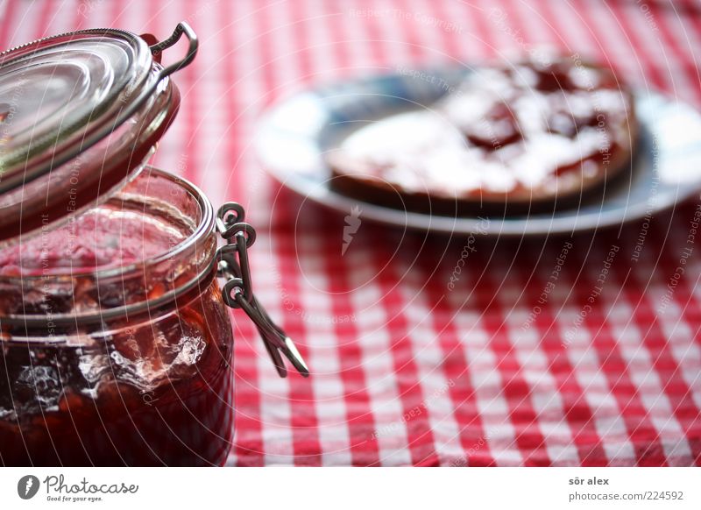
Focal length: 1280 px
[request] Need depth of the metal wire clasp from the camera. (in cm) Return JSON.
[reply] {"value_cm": 37.1}
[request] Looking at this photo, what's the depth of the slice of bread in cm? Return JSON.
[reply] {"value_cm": 51.5}
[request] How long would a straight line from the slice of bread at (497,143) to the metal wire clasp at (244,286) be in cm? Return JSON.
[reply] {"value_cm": 17.8}
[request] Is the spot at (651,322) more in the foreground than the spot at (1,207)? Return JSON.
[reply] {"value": false}
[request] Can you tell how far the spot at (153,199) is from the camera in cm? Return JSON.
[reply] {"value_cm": 38.0}
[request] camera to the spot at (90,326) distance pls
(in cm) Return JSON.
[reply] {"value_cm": 34.7}
